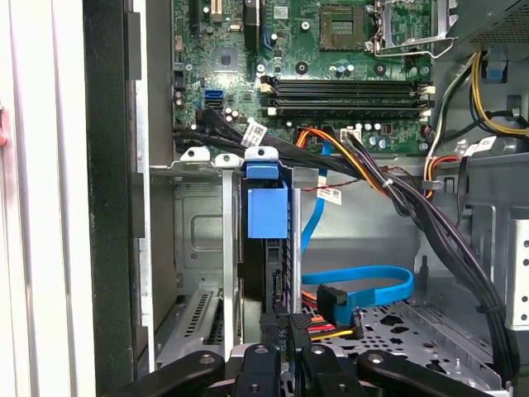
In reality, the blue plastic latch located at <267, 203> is 2 cm wide.
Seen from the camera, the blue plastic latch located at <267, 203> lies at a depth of 17 cm.
